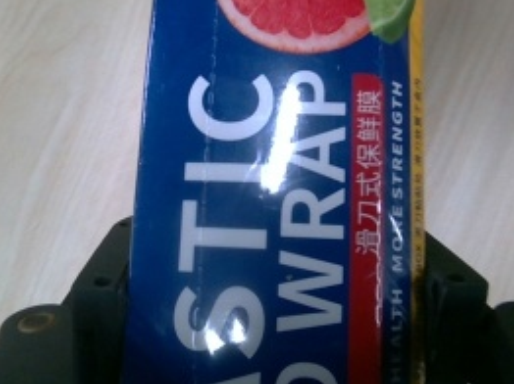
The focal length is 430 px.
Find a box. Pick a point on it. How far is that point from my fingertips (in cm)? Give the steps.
Where the fingertips would meet: pixel (256, 244), depth ~ 11.4 cm
Box: pixel (275, 245), depth ~ 6.1 cm
Forward = object depth - fingertip depth = 6.1 - 11.4 = -5.3 cm
Right of the fingertips ~ -0.2 cm
Down from the fingertips ~ -0.3 cm
Total distance = sqrt(forward**2 + right**2 + down**2) = sqrt((-5.3)**2 + (-0.2)**2 + (-0.3)**2) = 5.3 cm
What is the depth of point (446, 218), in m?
0.21
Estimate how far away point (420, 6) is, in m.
0.07
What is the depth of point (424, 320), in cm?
6.7
